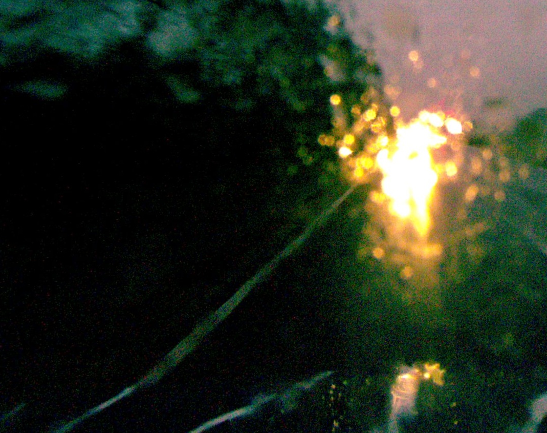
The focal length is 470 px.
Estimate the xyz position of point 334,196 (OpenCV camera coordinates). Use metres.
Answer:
(1.69, -0.51, 13.11)

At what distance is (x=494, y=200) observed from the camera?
988 cm

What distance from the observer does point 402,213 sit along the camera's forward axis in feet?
30.4

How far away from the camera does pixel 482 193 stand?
11083 millimetres

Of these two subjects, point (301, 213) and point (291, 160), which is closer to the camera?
point (301, 213)

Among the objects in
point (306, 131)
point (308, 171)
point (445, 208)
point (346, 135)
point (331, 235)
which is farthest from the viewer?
point (346, 135)

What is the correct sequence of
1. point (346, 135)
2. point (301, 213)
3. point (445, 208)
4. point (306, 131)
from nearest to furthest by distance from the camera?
1. point (445, 208)
2. point (301, 213)
3. point (306, 131)
4. point (346, 135)

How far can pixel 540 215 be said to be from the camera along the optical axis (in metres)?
8.02

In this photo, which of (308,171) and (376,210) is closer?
(376,210)

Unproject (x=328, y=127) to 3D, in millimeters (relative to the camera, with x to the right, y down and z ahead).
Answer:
(4539, -7275, 39217)

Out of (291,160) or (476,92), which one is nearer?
(476,92)

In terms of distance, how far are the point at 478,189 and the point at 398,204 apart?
125 inches

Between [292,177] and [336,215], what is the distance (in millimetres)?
9927

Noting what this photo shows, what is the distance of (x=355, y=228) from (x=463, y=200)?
3.63m

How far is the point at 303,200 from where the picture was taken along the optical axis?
523 inches

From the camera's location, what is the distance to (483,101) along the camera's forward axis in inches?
91.9

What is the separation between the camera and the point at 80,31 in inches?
577

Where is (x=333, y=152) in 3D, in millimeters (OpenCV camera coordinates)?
(4697, -4915, 37097)

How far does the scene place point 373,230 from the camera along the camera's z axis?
7927 millimetres

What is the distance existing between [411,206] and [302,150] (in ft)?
79.1

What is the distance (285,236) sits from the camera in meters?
8.59

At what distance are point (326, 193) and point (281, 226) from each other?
15.4 feet

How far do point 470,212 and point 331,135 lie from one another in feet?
103
